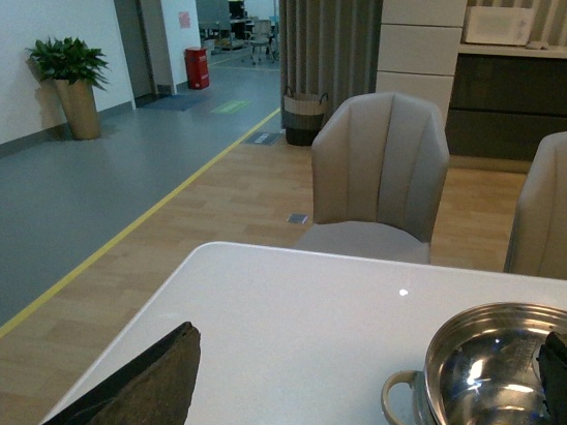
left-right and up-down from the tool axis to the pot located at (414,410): 0.066m to the right, then 0.234m down.
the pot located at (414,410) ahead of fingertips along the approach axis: 0.171m.
